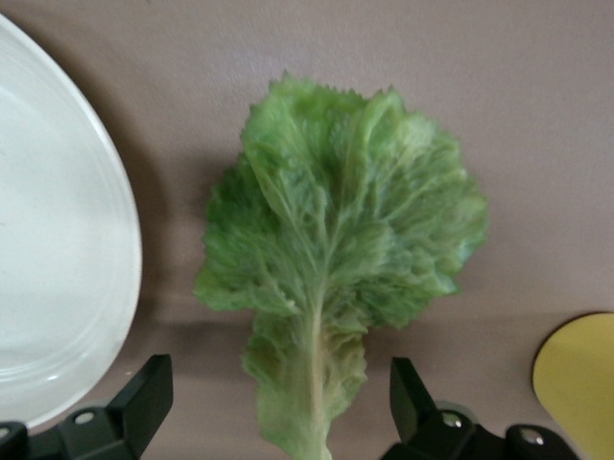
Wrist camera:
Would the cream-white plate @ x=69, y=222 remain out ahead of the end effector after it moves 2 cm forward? No
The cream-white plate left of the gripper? Yes
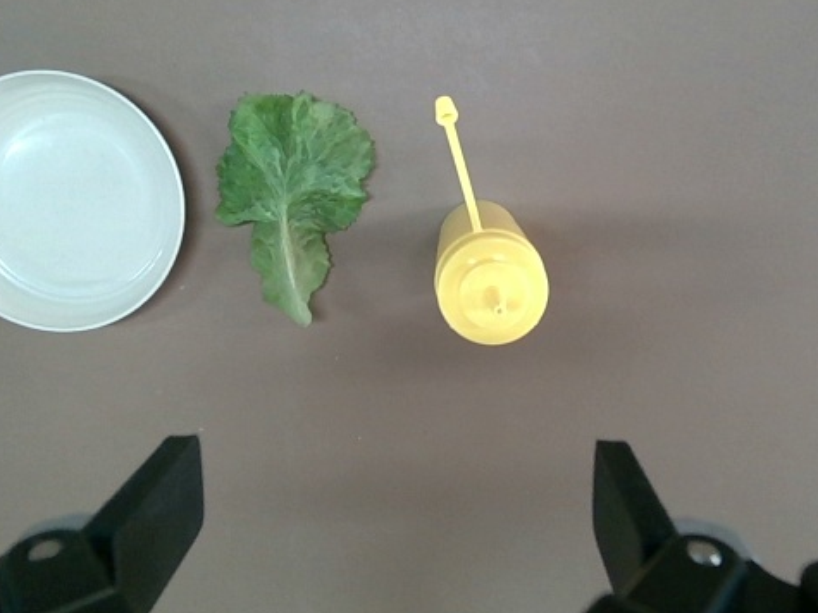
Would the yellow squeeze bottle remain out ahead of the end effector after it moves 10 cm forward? Yes
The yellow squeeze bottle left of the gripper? No
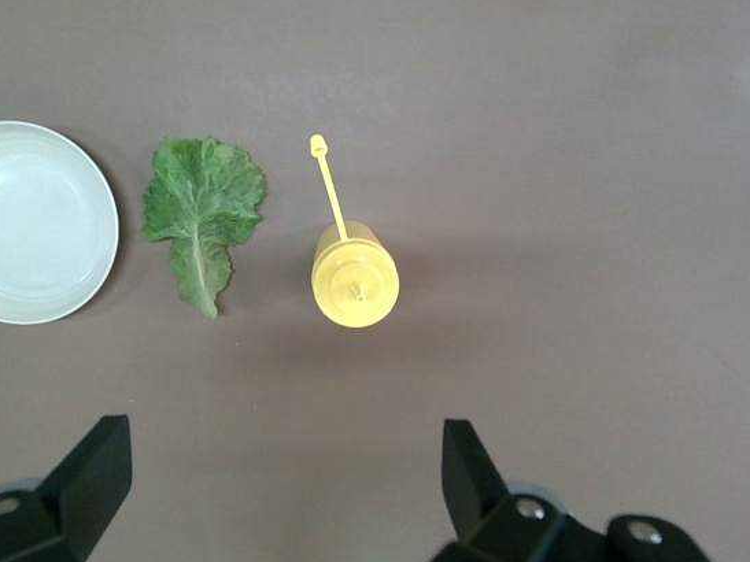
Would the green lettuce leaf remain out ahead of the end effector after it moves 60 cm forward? No
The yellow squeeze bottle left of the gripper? No
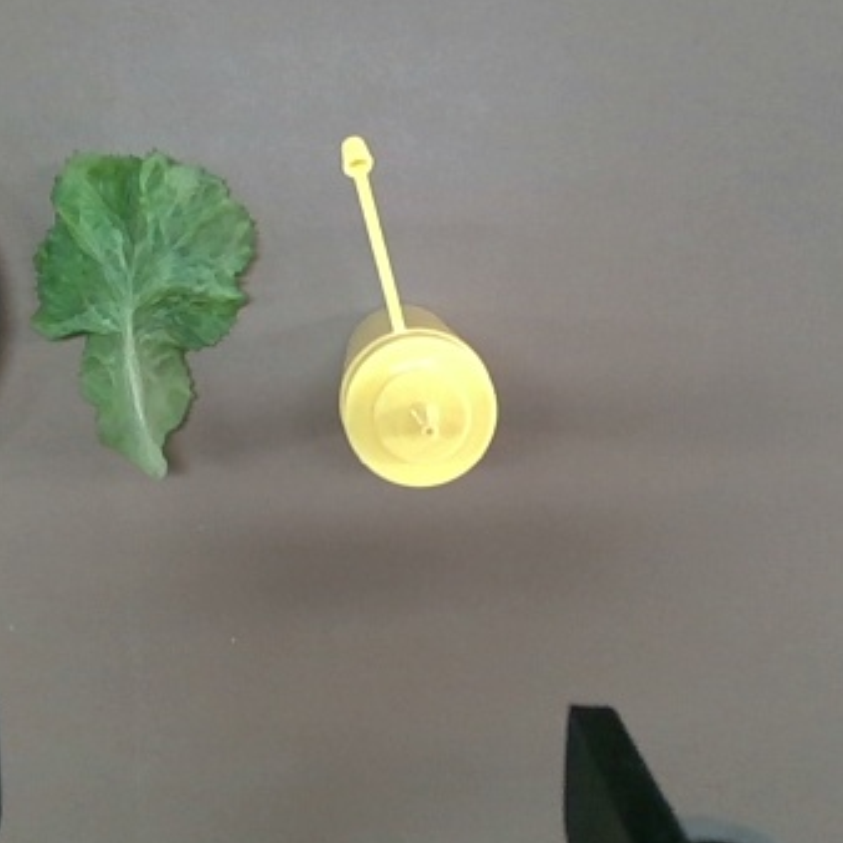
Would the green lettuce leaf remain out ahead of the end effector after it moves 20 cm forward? Yes
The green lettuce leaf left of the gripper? Yes
